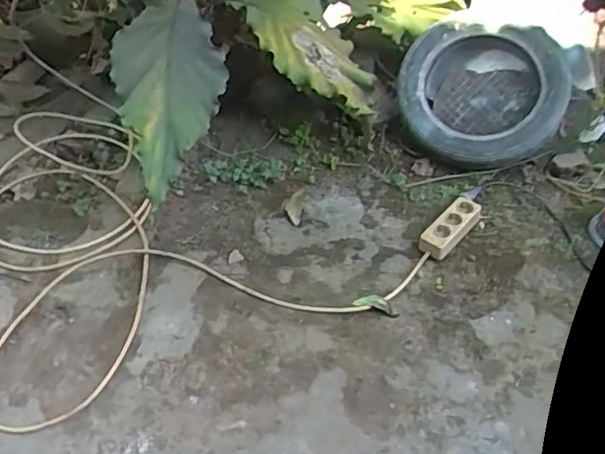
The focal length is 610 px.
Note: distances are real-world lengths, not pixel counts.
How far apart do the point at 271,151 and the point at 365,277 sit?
16.18 inches

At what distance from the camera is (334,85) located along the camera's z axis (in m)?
1.274

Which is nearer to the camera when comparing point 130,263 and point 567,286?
point 567,286

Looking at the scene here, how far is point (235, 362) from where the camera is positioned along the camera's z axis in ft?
3.708

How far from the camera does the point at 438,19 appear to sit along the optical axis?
1392 millimetres

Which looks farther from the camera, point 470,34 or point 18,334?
point 470,34

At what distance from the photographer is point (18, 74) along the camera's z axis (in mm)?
1616

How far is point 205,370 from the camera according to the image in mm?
1124

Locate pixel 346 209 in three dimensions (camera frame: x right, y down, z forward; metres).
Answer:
(0.095, -0.038, 1.317)

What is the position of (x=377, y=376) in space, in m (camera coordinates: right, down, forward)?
(0.135, 0.266, 1.089)

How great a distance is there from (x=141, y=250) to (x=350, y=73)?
58.0 cm

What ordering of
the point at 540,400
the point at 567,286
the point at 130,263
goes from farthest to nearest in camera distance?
1. the point at 130,263
2. the point at 567,286
3. the point at 540,400

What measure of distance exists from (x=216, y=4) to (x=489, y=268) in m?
0.871

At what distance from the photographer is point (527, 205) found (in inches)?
50.52

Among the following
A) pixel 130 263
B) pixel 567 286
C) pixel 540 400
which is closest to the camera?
pixel 540 400

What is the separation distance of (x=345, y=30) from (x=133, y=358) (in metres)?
0.921

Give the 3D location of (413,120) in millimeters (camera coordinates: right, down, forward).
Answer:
(245, -234, 1348)

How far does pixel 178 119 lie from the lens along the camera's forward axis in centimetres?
112.8

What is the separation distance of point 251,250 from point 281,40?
0.442 m

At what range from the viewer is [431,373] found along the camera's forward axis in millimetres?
1082

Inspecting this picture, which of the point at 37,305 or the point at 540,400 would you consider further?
the point at 37,305

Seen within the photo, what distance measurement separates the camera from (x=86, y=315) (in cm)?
122.7

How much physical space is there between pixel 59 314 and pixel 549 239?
1002 millimetres
